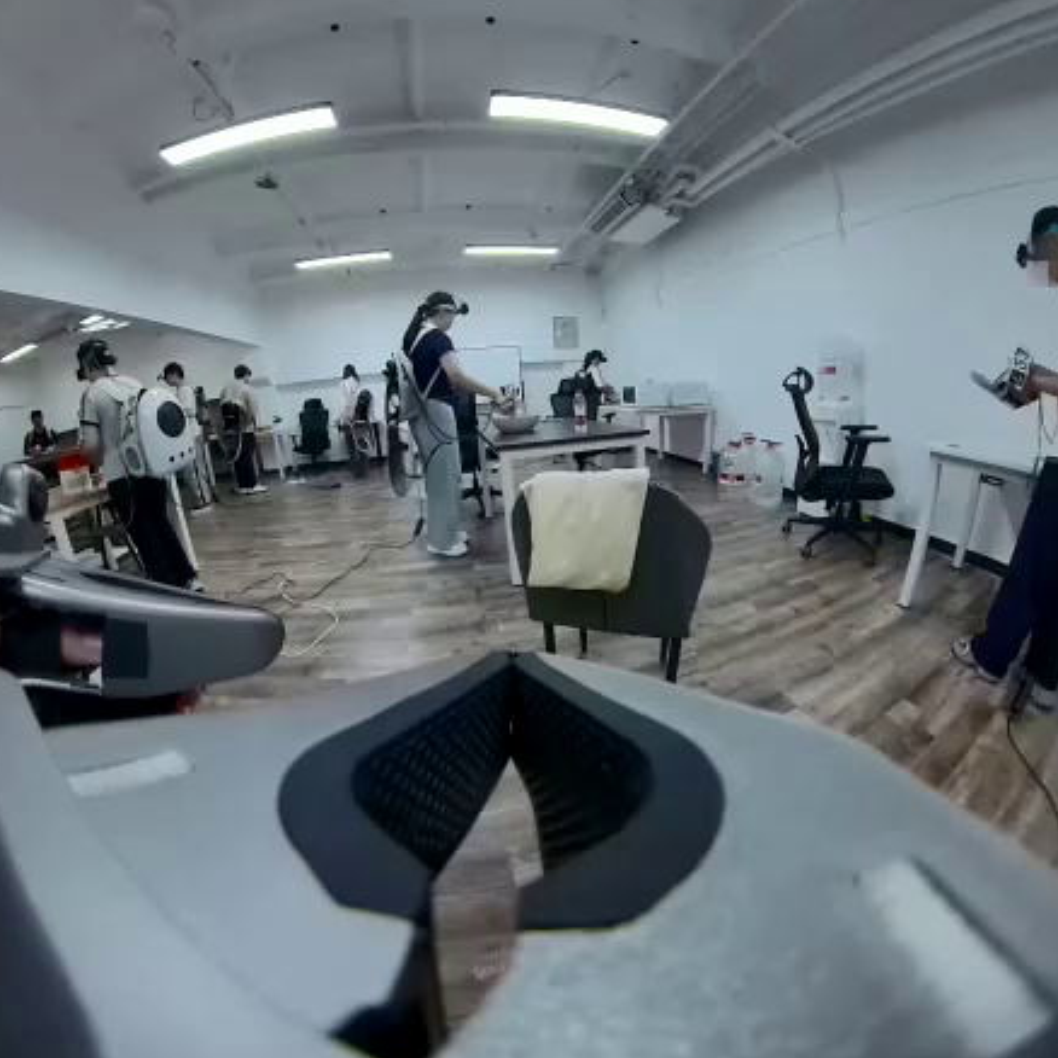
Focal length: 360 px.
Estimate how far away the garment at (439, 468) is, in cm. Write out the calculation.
Real span ≈ 88.2 cm
Endpoints: (430, 397), (449, 545)
Span in the image = √((449 − 430)² + (545 − 397)²) = 149 px
Distance from the camera = focal length × real span / span in the image = 360 × 88.2 / 149 = 213.1 cm
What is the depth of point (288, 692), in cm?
105.3
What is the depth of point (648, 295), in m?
4.339
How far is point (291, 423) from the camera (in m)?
4.950
